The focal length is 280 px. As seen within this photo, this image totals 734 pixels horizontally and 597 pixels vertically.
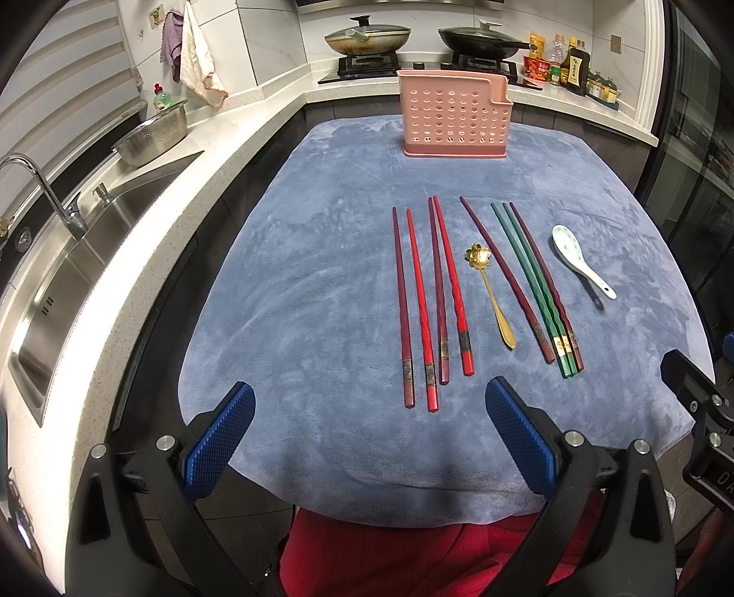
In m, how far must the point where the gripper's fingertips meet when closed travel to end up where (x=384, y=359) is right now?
0.11

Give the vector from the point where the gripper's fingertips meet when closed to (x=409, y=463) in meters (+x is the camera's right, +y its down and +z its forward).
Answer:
(0.032, 0.089, 0.053)

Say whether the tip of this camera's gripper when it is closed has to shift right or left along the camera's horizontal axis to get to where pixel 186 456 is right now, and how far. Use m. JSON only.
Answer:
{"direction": "left", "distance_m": 0.051}

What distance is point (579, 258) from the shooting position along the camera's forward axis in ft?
0.85

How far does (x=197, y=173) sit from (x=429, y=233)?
39.0 centimetres

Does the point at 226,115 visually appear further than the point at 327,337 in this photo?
Yes

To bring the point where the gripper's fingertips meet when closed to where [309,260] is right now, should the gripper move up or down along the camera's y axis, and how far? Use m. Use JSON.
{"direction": "up", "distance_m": 0.077}

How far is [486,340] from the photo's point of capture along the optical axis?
231 millimetres

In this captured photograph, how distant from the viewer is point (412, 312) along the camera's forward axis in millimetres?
257

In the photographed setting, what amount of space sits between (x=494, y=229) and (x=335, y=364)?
239 millimetres

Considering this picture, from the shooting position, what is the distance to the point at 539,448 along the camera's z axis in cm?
6.2

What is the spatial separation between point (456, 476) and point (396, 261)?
0.21 m

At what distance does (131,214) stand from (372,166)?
65.3 centimetres

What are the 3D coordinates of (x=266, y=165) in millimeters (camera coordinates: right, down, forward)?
(-222, -291, 543)

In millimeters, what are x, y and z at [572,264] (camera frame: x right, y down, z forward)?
(231, -38, 256)

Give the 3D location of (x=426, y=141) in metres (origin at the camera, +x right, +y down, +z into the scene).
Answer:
(0.096, -0.254, 0.402)

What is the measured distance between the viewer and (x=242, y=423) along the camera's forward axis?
0.10 m

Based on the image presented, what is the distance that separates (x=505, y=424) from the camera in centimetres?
8.9

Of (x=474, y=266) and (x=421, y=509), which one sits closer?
(x=421, y=509)

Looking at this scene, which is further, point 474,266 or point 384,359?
point 474,266

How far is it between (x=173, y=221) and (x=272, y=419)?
0.28m

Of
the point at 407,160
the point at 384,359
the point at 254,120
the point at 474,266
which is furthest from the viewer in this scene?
the point at 254,120

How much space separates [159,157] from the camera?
0.55 metres

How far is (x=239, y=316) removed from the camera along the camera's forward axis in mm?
278

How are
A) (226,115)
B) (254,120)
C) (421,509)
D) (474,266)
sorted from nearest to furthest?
(421,509) < (474,266) < (254,120) < (226,115)

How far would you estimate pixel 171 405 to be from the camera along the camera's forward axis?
0.929ft

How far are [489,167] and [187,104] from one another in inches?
38.45
